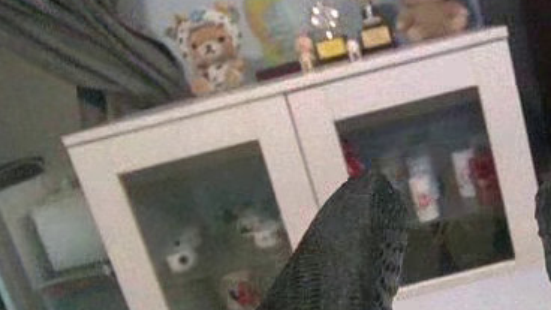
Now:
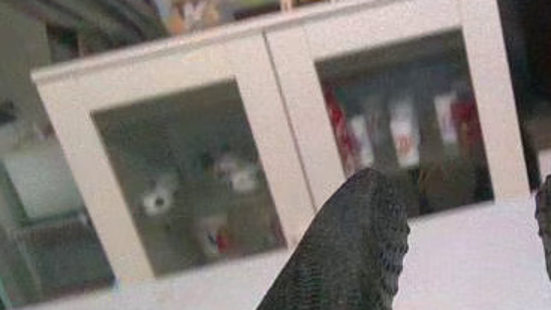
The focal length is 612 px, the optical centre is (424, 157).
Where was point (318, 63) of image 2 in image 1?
[337, 123]
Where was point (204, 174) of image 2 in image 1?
[226, 229]
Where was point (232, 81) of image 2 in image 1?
[255, 141]
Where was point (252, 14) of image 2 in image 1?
[274, 75]
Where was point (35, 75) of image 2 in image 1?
[65, 138]
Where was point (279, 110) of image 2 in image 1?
[300, 168]
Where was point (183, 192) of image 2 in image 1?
[206, 248]
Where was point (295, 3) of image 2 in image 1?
[315, 64]
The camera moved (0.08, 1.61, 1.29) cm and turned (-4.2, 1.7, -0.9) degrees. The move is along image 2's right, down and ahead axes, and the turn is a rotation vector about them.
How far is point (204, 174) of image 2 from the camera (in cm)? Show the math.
Match in image 1: (226, 229)
Lens distortion: small
Without the rotation = (226, 229) rotated by (4.2, -1.7, 0.9) degrees = (206, 181)
Shift in y = 181 - 174 = 7 px, too small to triangulate
Depth by eye ~ 100.7 cm
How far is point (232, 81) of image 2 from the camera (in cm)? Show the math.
Match in image 1: (255, 141)
Lens distortion: small
Without the rotation = (255, 141) rotated by (4.2, -1.7, 0.9) degrees = (235, 93)
Shift in y = 93 - 81 = 12 px
Pixels from centre = 93 - 157 = -64 px
Depth = (focal length * move down - pixels from centre * move ahead) / shift = (612 * 1.61 - (-64) * 1.29) / 12 = (985.32 - (-82.56)) / 12 = 1067.88 / 12 = 89.0 cm
